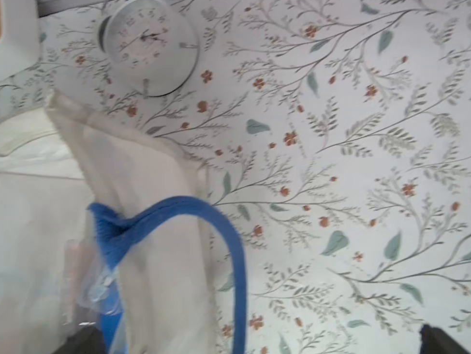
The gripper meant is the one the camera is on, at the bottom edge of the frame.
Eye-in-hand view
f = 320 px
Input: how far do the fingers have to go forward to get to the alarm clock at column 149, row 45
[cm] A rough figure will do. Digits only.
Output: 37
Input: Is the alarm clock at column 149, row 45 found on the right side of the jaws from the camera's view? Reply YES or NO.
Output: NO
